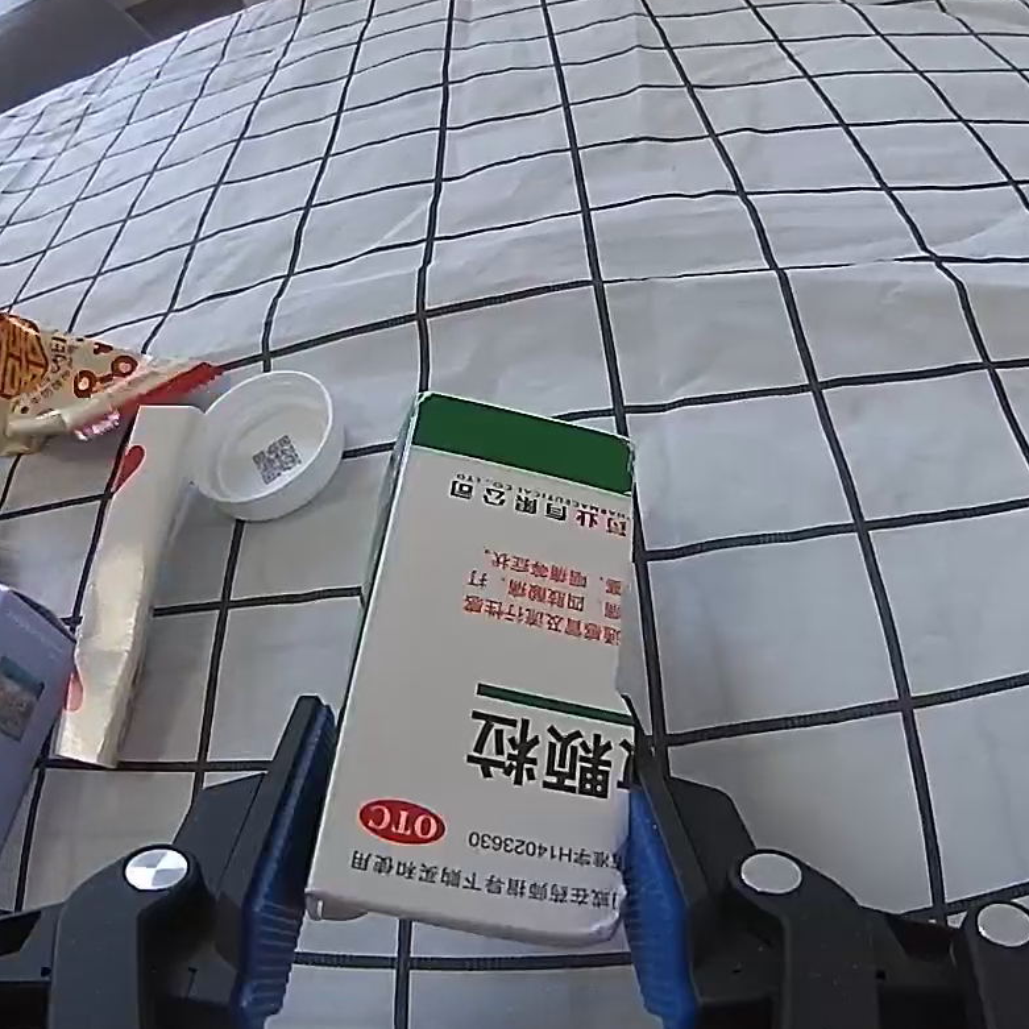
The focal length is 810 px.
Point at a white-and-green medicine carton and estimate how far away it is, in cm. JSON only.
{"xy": [480, 801], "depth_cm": 9.3}
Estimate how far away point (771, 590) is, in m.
0.15
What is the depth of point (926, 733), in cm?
12.6
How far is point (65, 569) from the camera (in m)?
0.20
